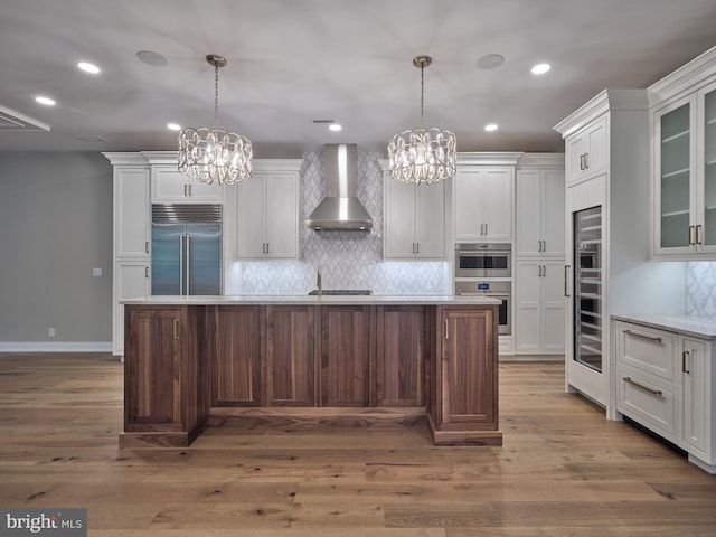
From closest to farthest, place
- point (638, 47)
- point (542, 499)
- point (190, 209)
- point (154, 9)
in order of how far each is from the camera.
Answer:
point (542, 499)
point (154, 9)
point (638, 47)
point (190, 209)

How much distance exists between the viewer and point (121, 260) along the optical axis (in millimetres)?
5066

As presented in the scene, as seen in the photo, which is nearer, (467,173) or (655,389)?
(655,389)

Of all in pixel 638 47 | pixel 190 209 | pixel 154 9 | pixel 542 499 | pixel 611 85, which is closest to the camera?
pixel 542 499

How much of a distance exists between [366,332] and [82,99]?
3.46 m

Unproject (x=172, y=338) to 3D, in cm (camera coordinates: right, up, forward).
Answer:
(-123, -47, 268)

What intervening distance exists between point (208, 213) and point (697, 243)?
4773 millimetres

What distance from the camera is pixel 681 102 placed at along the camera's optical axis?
285 cm

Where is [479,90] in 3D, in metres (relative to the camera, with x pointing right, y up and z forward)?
(1.09, 1.60, 3.60)

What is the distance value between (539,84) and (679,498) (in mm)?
3122

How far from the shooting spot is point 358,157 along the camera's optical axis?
556 centimetres

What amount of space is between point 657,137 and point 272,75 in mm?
3058

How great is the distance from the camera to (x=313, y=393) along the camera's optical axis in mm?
3006

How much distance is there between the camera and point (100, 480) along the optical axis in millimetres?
2252

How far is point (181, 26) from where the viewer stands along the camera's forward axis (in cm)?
263

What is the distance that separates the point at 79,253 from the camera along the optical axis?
18.3 feet

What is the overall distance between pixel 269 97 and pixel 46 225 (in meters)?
4.04

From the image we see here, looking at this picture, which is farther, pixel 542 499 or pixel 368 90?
pixel 368 90

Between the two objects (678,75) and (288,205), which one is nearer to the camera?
(678,75)

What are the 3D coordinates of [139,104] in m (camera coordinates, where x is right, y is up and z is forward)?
(-2.12, 1.59, 3.90)

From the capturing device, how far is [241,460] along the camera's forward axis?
8.17ft

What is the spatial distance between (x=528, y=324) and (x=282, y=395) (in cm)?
341

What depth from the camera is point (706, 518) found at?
192 cm
